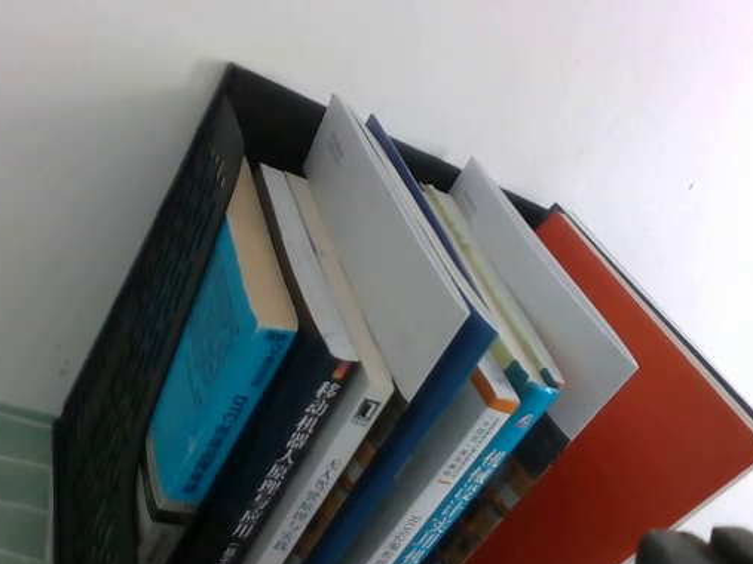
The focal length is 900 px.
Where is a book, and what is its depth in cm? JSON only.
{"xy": [241, 327], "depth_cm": 40.8}
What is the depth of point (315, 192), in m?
0.533
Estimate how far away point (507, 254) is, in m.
0.515
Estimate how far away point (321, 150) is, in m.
0.542
